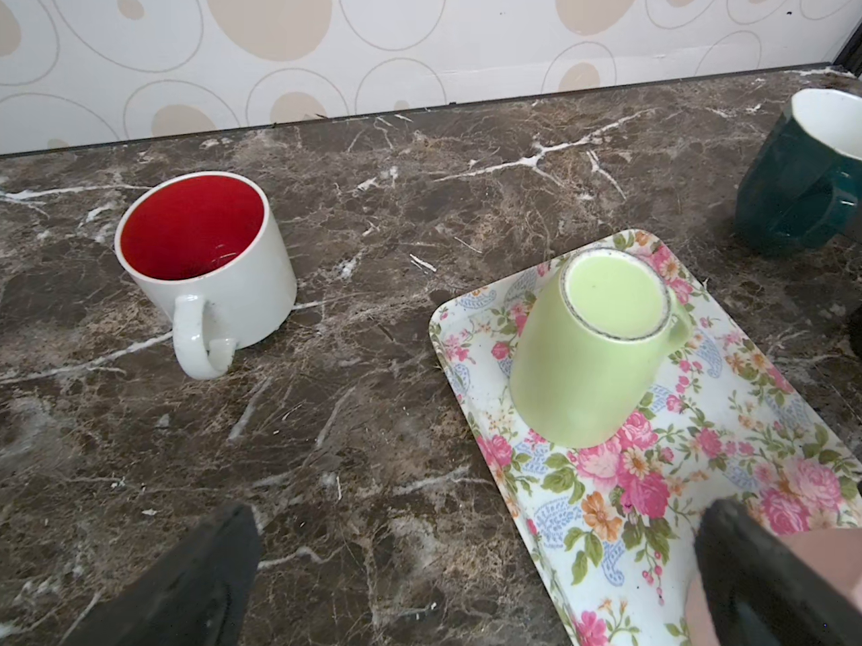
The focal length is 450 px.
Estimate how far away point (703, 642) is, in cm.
22.7
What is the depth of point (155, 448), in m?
0.273
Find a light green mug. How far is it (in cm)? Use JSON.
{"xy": [608, 321], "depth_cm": 22.2}
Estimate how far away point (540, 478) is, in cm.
27.8
